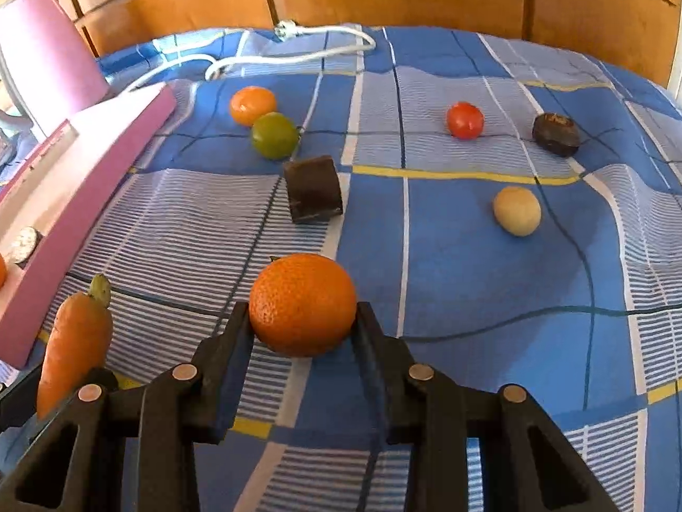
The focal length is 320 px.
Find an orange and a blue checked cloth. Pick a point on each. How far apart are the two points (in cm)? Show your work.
Orange: at (303, 299), depth ≈ 10.1 cm
Blue checked cloth: at (508, 306), depth ≈ 12.0 cm
Difference across the image ≈ 9.3 cm
Depth difference = 12.0 − 10.1 = 1.9 cm
Straight-line distance = √(difference across the image² + depth difference²) = √(9.3² + 1.9²) = 9.5 cm
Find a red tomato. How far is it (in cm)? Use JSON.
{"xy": [464, 119], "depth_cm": 19.8}
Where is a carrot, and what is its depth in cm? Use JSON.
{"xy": [91, 325], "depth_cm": 11.2}
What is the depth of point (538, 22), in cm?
31.7
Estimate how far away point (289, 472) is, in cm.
9.1
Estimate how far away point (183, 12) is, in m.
0.424
